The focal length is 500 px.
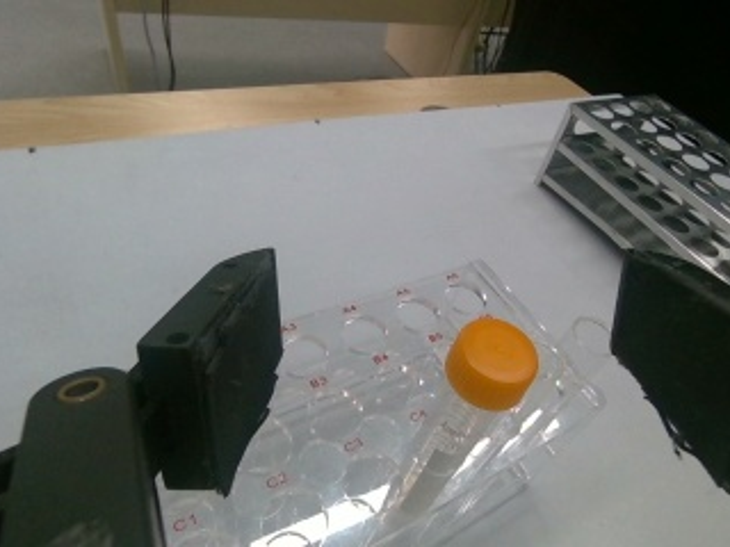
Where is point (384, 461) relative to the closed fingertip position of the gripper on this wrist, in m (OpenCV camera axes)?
(-0.011, 0.055, 0.038)

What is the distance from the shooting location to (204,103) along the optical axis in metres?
0.443

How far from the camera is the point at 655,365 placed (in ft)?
0.273

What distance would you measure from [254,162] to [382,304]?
0.689 feet

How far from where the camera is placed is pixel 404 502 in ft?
0.467

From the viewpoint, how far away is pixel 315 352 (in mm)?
172

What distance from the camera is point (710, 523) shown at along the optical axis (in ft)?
0.728

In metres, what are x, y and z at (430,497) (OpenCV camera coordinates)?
(0.020, 0.067, 0.147)

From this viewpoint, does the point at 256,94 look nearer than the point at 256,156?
No

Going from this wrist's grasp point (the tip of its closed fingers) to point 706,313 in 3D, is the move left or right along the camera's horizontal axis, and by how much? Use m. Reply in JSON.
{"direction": "right", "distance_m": 0.034}

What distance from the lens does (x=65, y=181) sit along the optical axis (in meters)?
0.314

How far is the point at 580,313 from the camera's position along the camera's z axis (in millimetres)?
307

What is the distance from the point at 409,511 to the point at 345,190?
0.250m

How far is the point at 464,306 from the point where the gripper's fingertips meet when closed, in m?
0.091

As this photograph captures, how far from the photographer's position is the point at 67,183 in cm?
31.4

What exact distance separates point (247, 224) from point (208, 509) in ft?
0.675

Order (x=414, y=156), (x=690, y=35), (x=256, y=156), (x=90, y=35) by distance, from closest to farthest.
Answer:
(x=256, y=156), (x=414, y=156), (x=690, y=35), (x=90, y=35)

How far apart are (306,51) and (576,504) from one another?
2234 millimetres

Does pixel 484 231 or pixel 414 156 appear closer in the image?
pixel 484 231

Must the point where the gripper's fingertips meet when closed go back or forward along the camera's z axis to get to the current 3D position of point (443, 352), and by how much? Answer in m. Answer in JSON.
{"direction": "forward", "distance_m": 0.069}

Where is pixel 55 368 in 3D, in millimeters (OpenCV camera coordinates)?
(-138, 42, 229)

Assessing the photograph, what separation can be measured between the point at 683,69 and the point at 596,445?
108.0cm

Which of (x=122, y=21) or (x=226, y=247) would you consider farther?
(x=122, y=21)

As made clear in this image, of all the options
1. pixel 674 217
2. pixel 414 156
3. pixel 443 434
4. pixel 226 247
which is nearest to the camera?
pixel 443 434

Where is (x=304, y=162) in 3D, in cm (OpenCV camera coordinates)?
(-4.4, -8.2, 36.9)

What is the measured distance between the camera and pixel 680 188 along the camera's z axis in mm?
295

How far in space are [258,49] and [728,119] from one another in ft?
5.779
